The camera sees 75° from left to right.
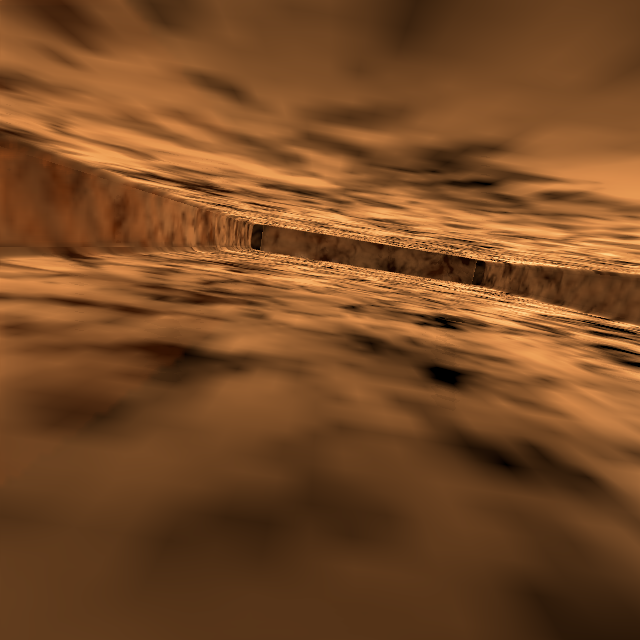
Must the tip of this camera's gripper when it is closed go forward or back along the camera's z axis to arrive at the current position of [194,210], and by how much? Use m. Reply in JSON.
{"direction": "forward", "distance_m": 0.205}

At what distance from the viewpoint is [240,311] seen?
0.475 feet

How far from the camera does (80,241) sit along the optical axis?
24.1cm

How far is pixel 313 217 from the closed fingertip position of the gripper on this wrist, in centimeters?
17.4

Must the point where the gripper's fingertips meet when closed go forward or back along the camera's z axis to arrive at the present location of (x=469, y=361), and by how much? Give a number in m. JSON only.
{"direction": "back", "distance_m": 0.107}

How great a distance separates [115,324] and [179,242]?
0.328 metres

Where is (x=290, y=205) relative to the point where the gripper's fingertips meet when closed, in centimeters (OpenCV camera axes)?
(-1.3, -10.8, 4.5)

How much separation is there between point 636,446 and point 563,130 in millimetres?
58

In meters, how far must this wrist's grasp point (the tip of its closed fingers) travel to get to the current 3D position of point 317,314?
0.075

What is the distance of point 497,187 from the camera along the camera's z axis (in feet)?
0.372

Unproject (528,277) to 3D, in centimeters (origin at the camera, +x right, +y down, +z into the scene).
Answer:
(32.1, -6.5, 63.6)

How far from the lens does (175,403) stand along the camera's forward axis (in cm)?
6.3

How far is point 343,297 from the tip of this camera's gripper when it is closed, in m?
0.049

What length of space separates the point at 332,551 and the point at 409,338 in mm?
113

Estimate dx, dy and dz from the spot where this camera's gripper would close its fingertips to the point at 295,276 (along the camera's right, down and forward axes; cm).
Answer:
(-1.2, -6.6, 10.0)

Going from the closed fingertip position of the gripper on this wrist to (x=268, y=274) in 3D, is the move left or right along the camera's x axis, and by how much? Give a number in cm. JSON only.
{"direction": "left", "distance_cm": 3.1}

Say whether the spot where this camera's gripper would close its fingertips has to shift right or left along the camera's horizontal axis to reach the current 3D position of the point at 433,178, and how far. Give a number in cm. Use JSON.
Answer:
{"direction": "right", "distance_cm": 3.9}

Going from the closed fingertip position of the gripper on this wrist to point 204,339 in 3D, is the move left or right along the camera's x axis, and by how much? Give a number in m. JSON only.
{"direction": "left", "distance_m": 0.021}

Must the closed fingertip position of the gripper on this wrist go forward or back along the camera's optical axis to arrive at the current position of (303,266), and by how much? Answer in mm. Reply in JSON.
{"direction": "forward", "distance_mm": 264}

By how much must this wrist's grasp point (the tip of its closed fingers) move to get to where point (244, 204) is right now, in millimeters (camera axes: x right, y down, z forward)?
(-54, -125, 105)
